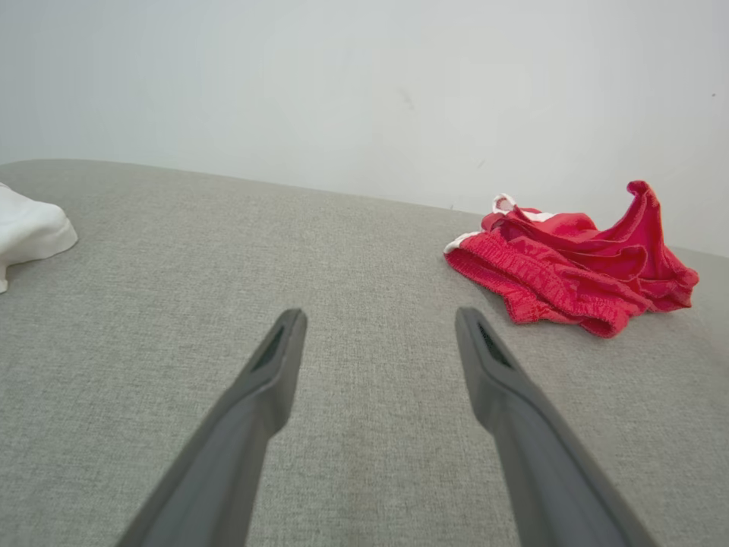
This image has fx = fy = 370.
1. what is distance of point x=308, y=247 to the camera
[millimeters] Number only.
301
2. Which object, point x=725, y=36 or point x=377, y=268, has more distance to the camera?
point x=725, y=36
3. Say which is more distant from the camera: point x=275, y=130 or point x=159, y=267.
point x=275, y=130
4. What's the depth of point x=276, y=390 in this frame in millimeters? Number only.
80
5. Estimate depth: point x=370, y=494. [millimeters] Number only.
161
